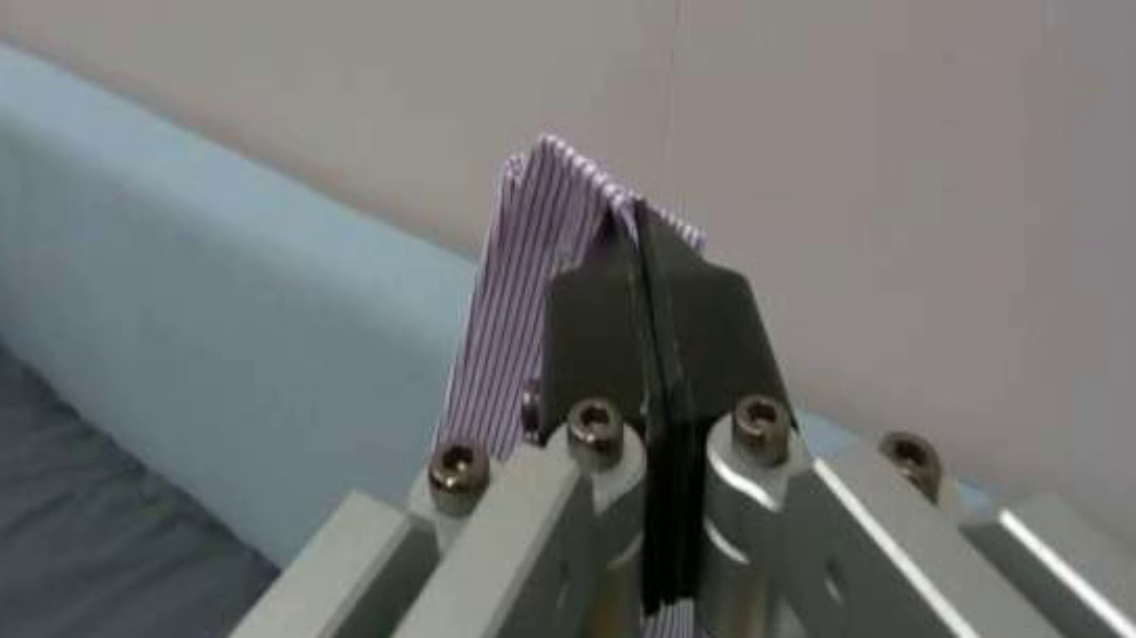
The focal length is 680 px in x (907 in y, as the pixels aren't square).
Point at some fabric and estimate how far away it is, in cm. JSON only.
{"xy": [254, 333], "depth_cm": 79.8}
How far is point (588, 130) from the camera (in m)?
0.661
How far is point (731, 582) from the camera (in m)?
0.091
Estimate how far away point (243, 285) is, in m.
0.789
